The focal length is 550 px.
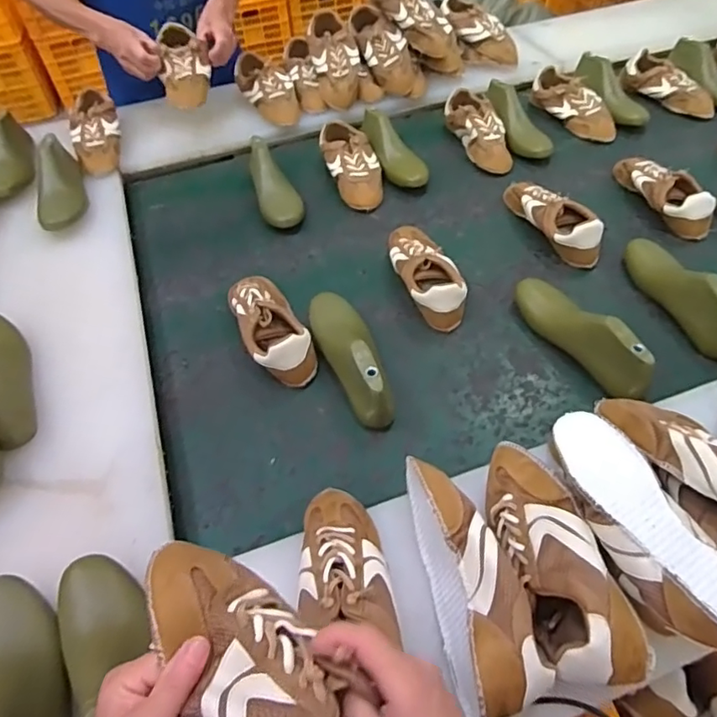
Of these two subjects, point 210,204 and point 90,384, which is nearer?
point 90,384

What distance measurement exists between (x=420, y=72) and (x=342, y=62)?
17.6cm

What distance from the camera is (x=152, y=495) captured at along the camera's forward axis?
2.117ft

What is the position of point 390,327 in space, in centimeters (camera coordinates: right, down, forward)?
(5.0, -4.9, 84.5)

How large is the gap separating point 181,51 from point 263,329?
0.667 metres

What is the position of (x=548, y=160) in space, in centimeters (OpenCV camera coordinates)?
(38.5, -40.0, 109.9)

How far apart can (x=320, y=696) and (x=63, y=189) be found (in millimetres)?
967

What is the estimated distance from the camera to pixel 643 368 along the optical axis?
683mm

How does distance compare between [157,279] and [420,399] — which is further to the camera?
[157,279]

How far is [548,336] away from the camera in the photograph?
31.07 inches

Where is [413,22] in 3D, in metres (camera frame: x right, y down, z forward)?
(0.118, -0.718, 1.155)

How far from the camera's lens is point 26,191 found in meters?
1.016

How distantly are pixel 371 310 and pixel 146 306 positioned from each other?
36.4 centimetres

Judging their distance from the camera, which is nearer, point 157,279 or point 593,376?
point 593,376

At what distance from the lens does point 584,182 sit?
1038mm

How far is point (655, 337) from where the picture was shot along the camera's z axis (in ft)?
2.650

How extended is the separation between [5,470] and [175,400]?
214 mm

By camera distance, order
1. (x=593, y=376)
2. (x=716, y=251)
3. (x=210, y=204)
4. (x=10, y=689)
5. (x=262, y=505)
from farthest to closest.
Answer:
(x=210, y=204) → (x=716, y=251) → (x=593, y=376) → (x=262, y=505) → (x=10, y=689)

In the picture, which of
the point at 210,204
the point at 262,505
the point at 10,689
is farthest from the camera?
the point at 210,204

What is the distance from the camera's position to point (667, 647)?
0.542 m

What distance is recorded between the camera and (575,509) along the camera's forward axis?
0.519 m

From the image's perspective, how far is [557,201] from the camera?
904 mm

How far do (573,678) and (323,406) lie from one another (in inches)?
16.76
